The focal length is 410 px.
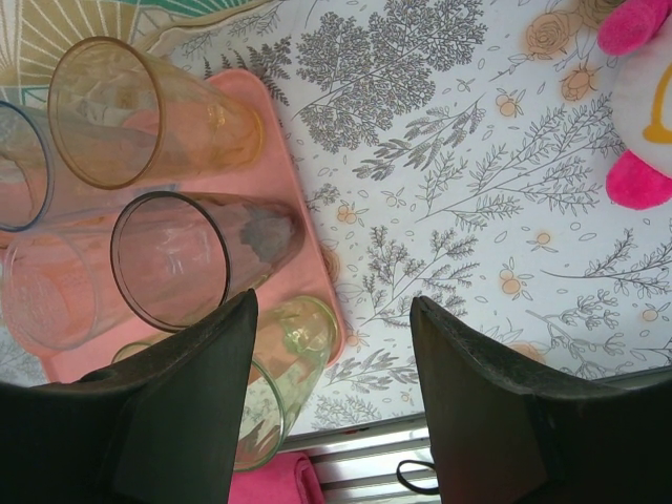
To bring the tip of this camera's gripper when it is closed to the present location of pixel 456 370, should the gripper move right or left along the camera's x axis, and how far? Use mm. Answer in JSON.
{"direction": "right", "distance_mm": 28}

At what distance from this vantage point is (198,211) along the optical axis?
0.241 metres

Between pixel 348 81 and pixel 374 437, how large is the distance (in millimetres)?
310

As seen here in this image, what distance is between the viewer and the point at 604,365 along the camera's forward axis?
305 mm

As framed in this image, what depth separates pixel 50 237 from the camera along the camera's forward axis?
260mm

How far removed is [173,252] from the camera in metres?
0.262

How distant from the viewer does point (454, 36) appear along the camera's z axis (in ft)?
0.974

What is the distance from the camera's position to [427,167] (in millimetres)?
319

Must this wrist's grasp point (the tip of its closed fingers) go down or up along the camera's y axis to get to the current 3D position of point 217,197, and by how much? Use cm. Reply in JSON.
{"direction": "up", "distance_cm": 5.1}

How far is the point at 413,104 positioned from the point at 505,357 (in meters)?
0.263

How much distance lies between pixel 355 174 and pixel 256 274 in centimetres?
12.6

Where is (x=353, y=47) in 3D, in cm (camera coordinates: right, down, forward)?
(1.2, -15.8, 32.0)

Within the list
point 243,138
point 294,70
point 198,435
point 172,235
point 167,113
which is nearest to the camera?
point 198,435

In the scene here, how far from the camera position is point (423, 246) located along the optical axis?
33.0 cm

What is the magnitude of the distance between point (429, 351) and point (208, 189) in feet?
1.006

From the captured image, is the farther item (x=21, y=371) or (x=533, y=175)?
(x=21, y=371)

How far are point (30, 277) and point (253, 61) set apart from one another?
0.233 meters

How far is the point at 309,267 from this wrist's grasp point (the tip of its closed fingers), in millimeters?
210

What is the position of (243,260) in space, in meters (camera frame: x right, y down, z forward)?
(-0.055, 0.006, 0.240)

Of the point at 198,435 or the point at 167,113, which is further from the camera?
the point at 167,113

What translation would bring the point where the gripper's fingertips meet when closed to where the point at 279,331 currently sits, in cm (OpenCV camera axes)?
(-3.7, 3.4, 12.4)

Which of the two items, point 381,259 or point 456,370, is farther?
point 381,259

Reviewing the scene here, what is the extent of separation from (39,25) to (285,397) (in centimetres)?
29.5

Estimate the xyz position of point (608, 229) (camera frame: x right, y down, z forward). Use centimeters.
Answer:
(19.1, -1.5, 28.8)

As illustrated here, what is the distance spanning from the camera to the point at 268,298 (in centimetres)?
37.7

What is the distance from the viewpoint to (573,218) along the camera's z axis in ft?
0.964

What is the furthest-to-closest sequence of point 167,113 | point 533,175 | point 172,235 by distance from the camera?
1. point 533,175
2. point 172,235
3. point 167,113
